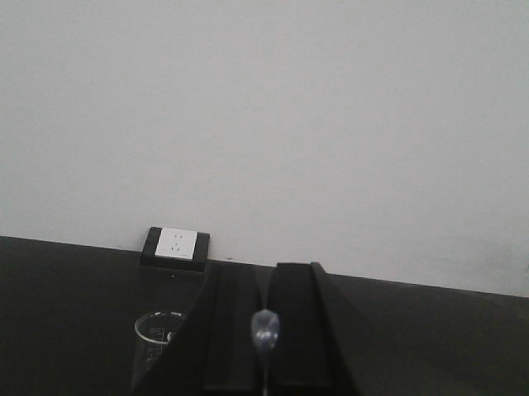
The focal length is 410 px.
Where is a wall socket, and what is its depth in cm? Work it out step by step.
Pixel: (177, 242)
Edges: (158, 241), (195, 246)
Apparent size = sqrt((195 - 158)**2 + (246 - 241)**2) = 37 px
Real size ~ 8.8 cm
Depth = focal length * real size / apparent size = 410 * 8.8 / 37 = 97.5 cm
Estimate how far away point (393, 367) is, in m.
0.072
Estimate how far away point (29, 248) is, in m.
0.944
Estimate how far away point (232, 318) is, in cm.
9.2
